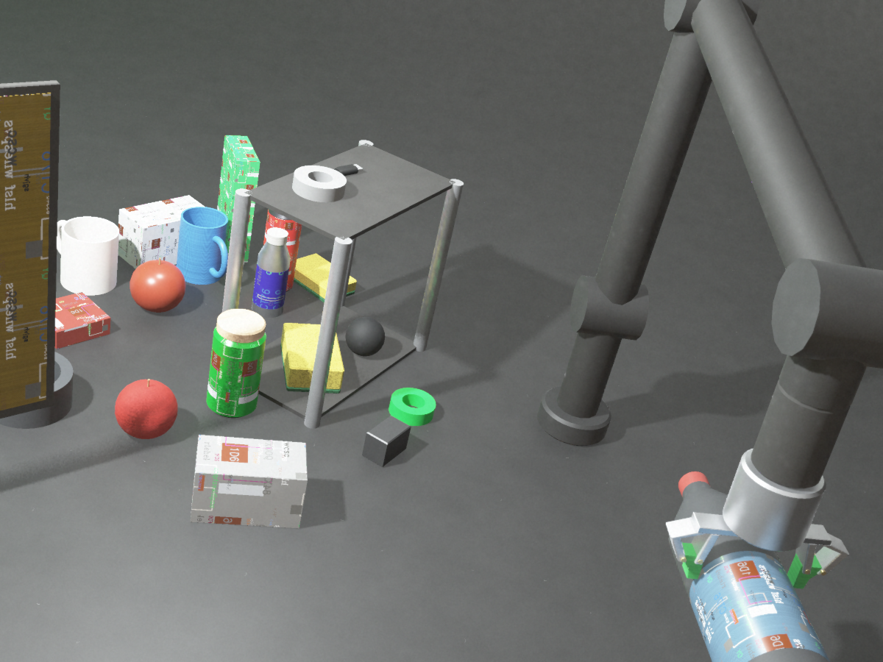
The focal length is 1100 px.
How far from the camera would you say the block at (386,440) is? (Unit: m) 1.38 m
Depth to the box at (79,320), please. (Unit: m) 1.49 m
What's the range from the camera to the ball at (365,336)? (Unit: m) 1.56 m
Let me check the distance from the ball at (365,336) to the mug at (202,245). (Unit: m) 0.30 m
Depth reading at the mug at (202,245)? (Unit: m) 1.65 m
